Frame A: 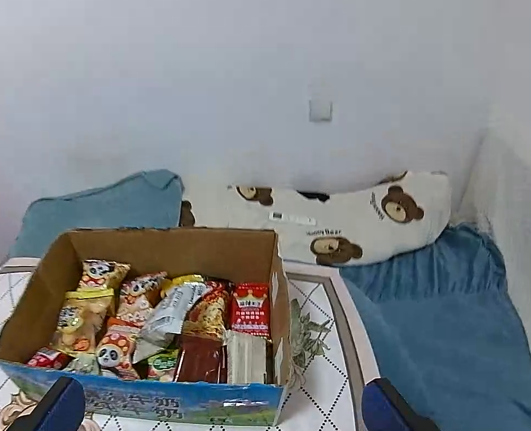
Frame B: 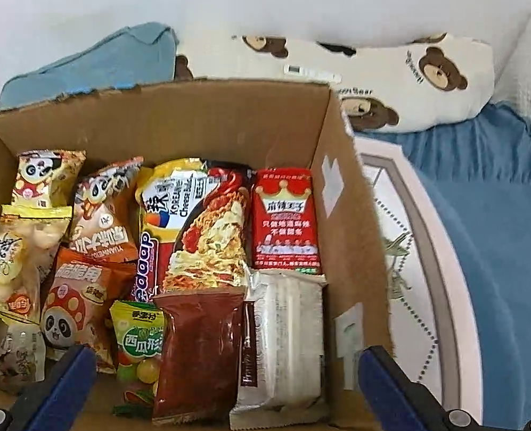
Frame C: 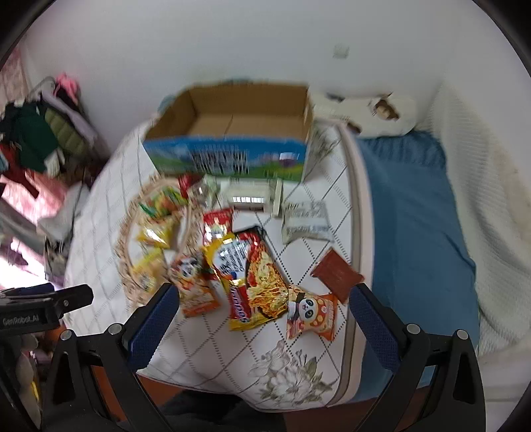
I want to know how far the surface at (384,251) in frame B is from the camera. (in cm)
17
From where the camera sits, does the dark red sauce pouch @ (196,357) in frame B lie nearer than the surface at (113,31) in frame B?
Yes.
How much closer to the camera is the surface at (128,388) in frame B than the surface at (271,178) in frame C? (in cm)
17
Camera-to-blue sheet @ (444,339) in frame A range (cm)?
81
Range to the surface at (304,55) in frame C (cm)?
80
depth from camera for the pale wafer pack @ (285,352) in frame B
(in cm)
19
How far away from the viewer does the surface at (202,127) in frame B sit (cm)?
27
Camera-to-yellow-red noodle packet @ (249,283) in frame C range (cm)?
29
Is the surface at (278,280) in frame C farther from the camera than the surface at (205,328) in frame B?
Yes.
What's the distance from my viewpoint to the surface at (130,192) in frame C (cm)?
37
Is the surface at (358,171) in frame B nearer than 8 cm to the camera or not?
No.
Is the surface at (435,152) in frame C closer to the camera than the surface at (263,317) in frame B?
No.
